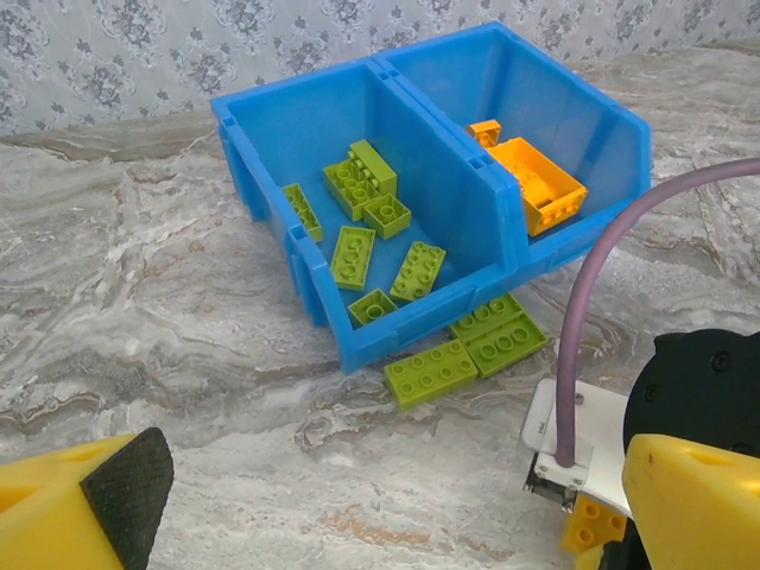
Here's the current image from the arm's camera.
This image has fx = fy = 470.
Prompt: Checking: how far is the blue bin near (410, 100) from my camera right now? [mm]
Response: 390 millimeters

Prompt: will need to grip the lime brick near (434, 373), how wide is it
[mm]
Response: 34 millimeters

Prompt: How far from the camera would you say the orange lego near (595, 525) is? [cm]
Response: 28.5 centimeters

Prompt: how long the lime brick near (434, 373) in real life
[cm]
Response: 6.4 centimeters

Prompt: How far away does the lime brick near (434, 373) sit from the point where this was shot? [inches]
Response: 13.7 inches

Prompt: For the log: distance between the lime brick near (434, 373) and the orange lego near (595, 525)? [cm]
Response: 14.0 centimeters

